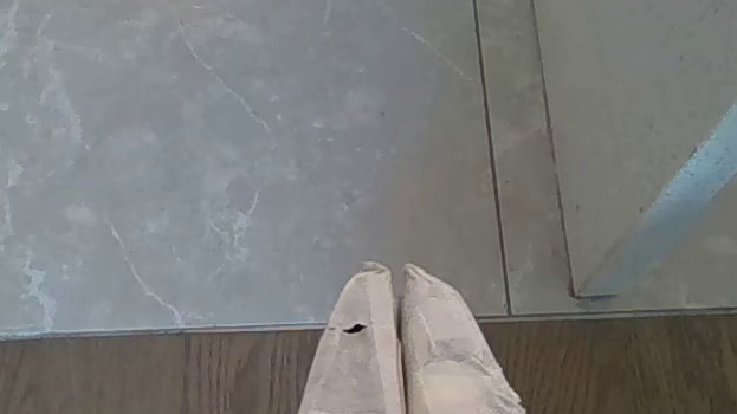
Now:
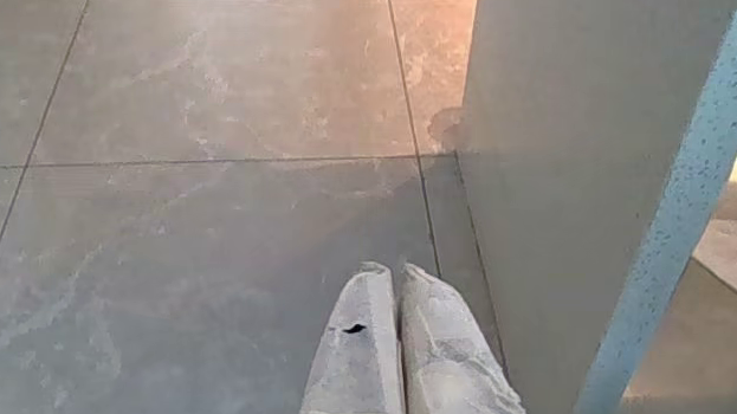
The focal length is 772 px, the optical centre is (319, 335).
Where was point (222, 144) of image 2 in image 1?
out of view
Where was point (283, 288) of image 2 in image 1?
[276, 19]
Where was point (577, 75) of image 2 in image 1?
out of view
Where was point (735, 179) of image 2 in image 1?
out of view
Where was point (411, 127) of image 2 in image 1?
out of view
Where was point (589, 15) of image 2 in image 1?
out of view
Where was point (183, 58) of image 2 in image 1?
out of view
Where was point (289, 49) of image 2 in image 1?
out of view
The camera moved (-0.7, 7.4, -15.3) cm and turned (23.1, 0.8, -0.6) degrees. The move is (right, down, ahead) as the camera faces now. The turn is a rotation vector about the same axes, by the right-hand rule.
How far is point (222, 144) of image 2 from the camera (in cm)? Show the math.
In image 1: out of view, so can't triangulate
Depth ≈ 125.3 cm
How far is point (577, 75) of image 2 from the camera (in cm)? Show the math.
In image 1: out of view, so can't triangulate
Depth ≈ 64.7 cm
